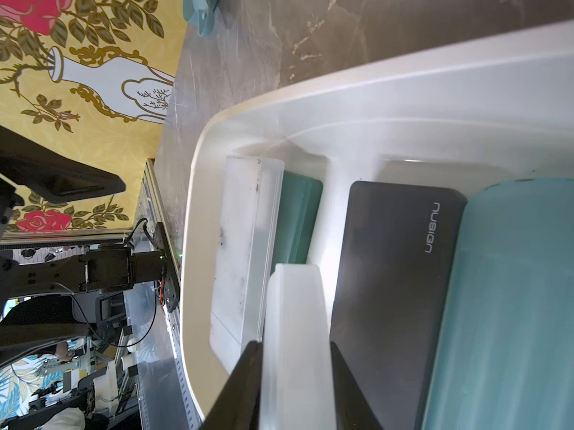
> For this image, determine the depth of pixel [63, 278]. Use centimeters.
approximately 40.6 cm
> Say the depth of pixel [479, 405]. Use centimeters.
approximately 12.6 cm
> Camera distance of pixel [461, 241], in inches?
approximately 5.3 in
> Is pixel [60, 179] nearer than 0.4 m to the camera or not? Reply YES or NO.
YES
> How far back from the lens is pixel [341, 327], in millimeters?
approximately 184 mm
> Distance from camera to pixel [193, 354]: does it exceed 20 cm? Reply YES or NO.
YES
